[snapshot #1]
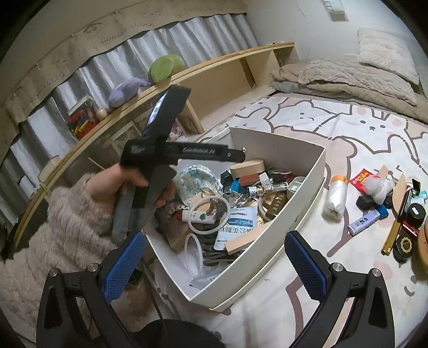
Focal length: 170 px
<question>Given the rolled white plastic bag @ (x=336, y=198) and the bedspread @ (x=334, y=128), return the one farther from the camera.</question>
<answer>the bedspread</answer>
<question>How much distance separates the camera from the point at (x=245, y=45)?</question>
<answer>91.9 centimetres</answer>
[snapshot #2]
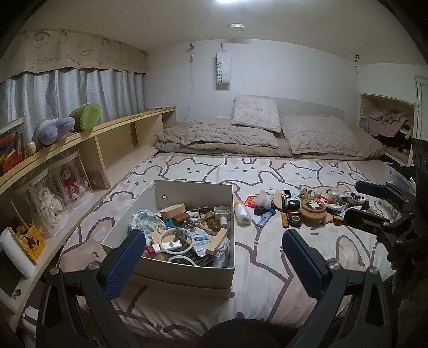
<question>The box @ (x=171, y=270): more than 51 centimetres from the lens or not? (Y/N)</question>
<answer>N</answer>
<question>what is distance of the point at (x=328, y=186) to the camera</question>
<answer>66.9 centimetres</answer>
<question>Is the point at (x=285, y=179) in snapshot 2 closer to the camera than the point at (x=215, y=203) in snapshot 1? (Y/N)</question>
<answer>N</answer>
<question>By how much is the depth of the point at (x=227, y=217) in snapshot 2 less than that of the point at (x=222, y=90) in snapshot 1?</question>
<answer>46.1 centimetres</answer>
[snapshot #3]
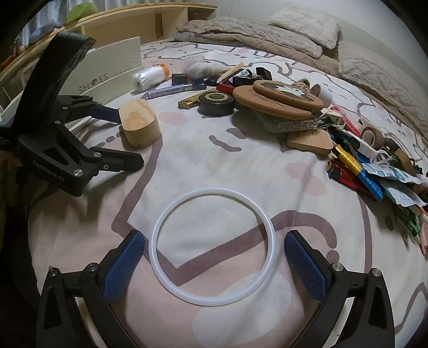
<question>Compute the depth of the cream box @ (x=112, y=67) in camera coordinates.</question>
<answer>20.6 centimetres</answer>
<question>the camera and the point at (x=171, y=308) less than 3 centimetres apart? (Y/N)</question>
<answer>N</answer>
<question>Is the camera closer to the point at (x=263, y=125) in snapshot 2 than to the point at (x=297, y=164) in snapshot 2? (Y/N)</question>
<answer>N</answer>
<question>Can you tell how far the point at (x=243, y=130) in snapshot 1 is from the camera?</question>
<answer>38.5 centimetres</answer>
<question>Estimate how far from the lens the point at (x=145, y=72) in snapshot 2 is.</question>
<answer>123.3 centimetres</answer>
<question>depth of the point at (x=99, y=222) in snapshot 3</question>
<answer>10.1 centimetres</answer>
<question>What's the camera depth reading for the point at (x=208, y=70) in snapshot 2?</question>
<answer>120.1 centimetres</answer>
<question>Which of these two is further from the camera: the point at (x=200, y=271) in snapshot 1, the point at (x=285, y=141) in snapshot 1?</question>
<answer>the point at (x=285, y=141) in snapshot 1</answer>
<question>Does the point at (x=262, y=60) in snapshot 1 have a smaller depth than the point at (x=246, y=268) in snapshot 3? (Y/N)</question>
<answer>N</answer>
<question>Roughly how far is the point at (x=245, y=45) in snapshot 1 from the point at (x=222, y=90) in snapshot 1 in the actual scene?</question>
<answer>50.6 centimetres</answer>
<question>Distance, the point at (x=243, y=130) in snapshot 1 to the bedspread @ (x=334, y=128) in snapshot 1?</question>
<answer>34.1 centimetres</answer>
